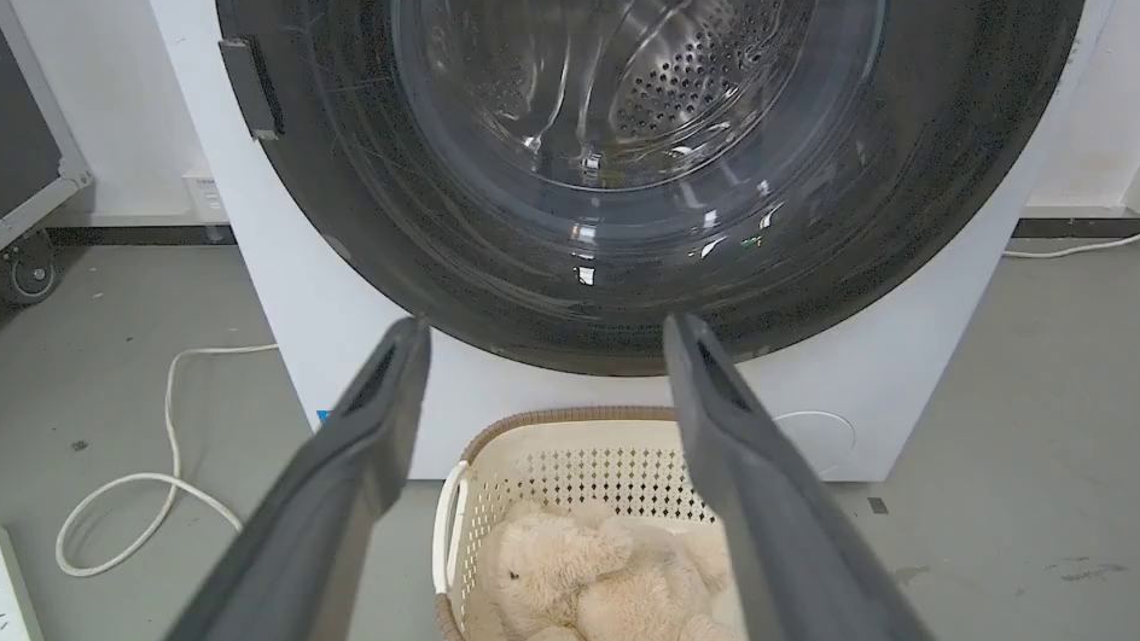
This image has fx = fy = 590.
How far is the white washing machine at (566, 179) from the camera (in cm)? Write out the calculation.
True size: about 58.7 cm
Edge pixels: (216, 179), (1035, 179)
Size in the image = 1035 - 216 = 819 px
Depth = focal length * true size / size in the image = 590 * 58.7 / 819 = 42.3 cm
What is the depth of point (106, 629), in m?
0.550
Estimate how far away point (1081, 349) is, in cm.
81.2
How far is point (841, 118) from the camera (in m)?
0.393
